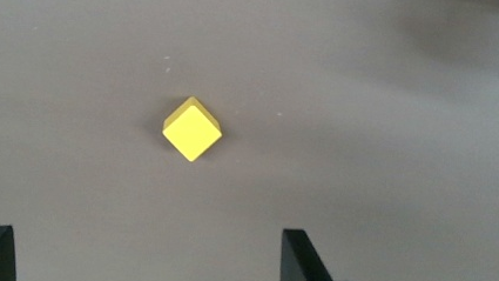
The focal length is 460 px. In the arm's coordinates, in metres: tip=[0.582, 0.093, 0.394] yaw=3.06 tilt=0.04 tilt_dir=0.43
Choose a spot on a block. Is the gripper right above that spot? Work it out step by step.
Block: at (191, 128)
Spot straight below the gripper: (181, 79)
Offset right in the picture: about 0.013 m
Offset up in the picture: about -0.049 m
Picture right, in the arm's axes = (cos(yaw), sin(yaw)) = (cos(3.06), sin(3.06)) = (-0.997, 0.082)
Picture up, in the arm's axes = (-sin(yaw), cos(yaw)) = (-0.082, -0.997)
Move = offset right * picture right + offset up * picture up = 0.013 * (-0.997, 0.082) + (-0.049) * (-0.082, -0.997) = (-0.009, 0.050) m
Goal = tip + move = (0.582, 0.093) + (-0.009, 0.050) = (0.573, 0.143) m
Length of the move = sqrt((-0.009)^2 + 0.050^2) = 0.051 m
Lined up (within 0.02 m)? 0.051 >= 0.02, so no
